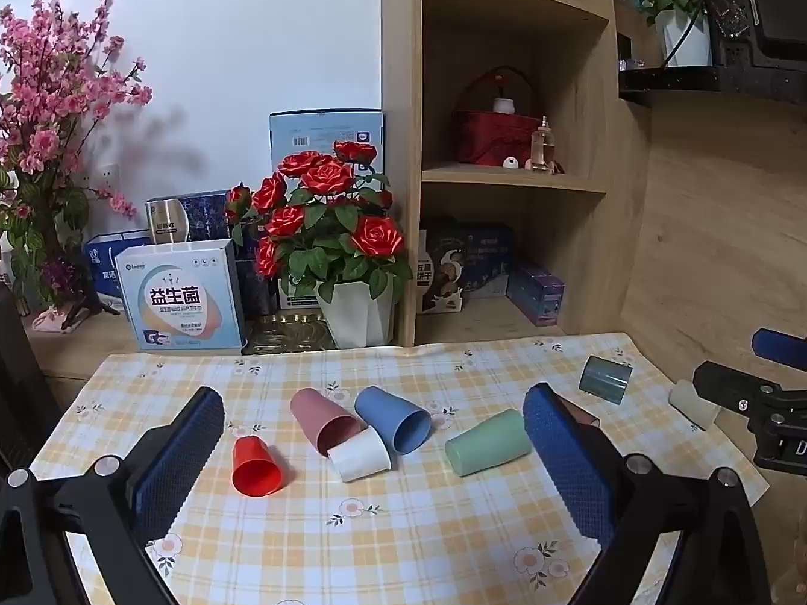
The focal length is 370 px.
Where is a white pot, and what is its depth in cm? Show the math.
Pixel: (358, 322)
Opposite edges: (325, 319), (393, 309)
Apparent size = √((393 − 325)² + (319 − 309)²) = 69 px
Actual size ≈ 13.5 cm
Depth = focal length × actual size ÷ apparent size = 370 × 13.5 ÷ 69 = 72.4 cm
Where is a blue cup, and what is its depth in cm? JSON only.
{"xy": [389, 409], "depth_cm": 49.5}
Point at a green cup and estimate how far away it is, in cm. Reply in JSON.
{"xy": [499, 439], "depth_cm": 43.5}
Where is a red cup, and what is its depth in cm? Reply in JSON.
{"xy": [258, 477], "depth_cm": 43.1}
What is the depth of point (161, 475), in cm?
6.9
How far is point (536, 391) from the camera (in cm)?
9.7
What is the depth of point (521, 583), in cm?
28.1
